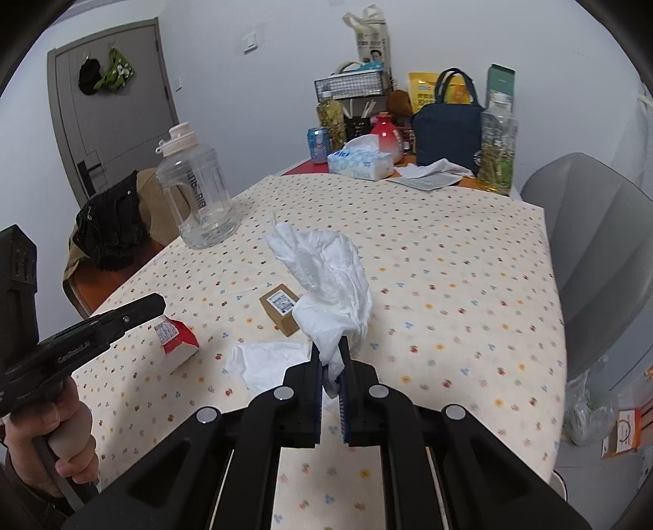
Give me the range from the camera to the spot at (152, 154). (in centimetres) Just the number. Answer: 123.3
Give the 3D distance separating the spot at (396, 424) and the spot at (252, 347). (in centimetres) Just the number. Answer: 20.0
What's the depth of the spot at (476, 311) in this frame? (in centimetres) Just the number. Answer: 23.4
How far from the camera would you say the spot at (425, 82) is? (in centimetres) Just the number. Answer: 53.7
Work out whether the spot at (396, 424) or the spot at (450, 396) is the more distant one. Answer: spot at (450, 396)
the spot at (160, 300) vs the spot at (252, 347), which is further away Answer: spot at (252, 347)
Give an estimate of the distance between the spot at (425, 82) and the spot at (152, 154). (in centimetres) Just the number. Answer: 164.9
